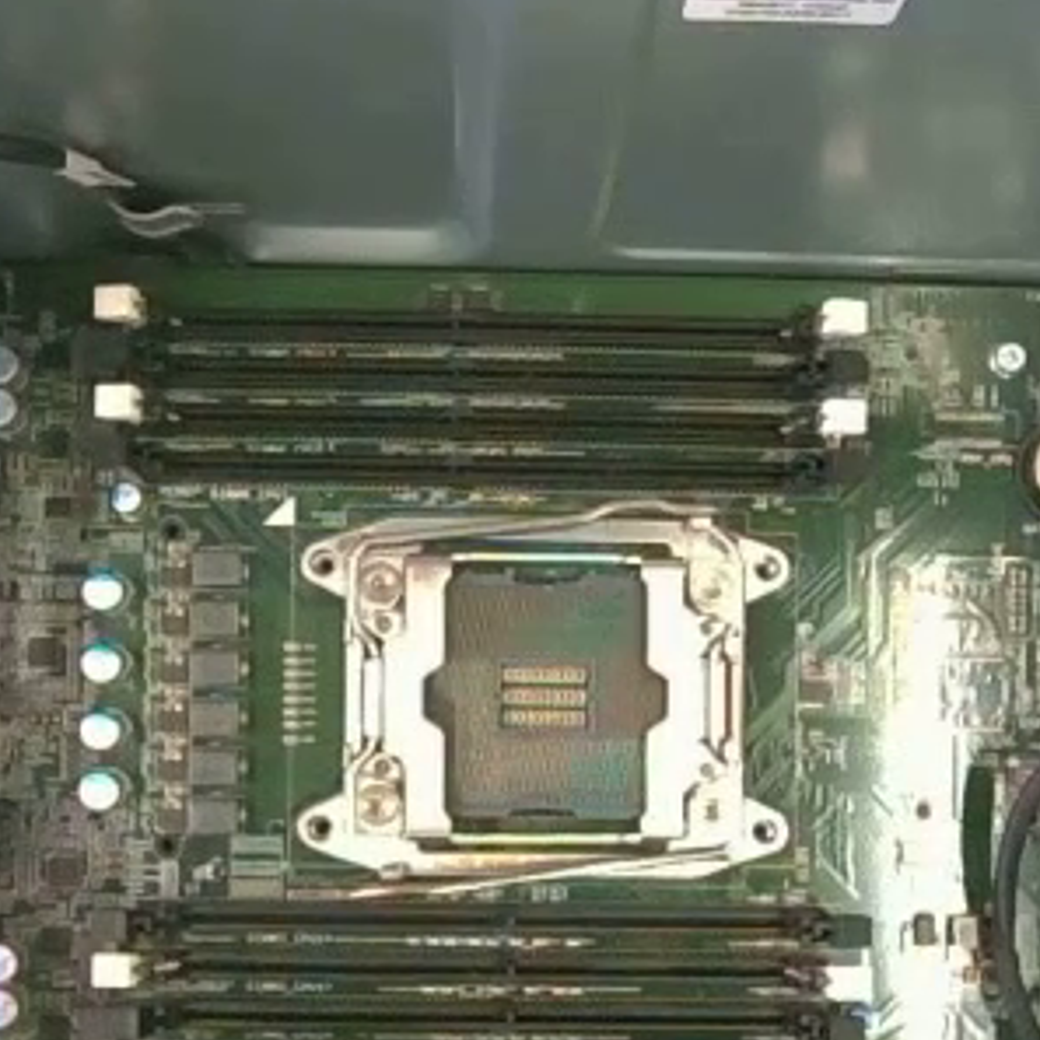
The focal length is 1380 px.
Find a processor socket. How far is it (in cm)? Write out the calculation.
Location: (541, 670)
Opposite edges: (348, 691), (740, 691)
Span in pixels = 740 - 348 = 392 px
Real span: about 8.3 cm
Distance from the camera = focal length * real span / span in pixels = 1380 * 8.3 / 392 = 29.2 cm
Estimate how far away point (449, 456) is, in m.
0.29
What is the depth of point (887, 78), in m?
0.21
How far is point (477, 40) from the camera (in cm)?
20.6
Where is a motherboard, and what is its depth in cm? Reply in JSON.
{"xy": [379, 751], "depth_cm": 29.2}
